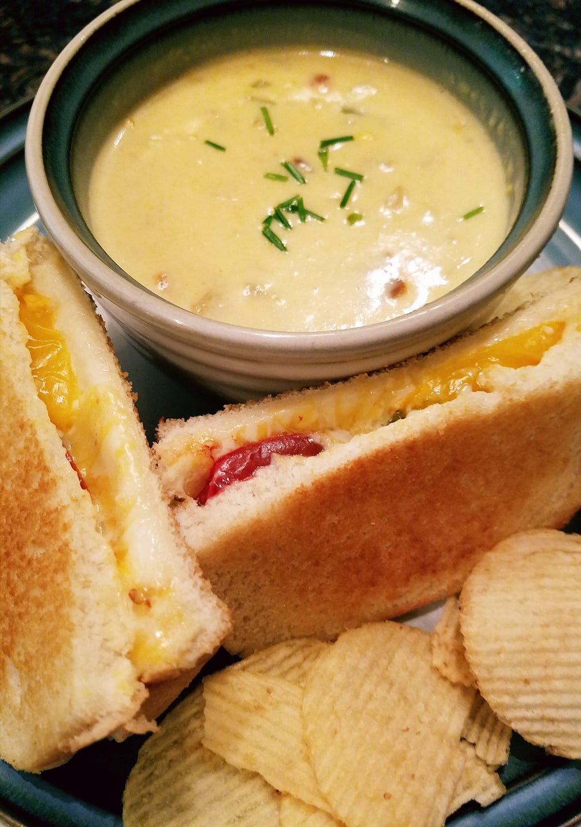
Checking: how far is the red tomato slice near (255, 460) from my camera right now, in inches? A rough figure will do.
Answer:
9 inches
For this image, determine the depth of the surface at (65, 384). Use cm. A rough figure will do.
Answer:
24 centimetres
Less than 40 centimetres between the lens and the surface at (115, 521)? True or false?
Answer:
true
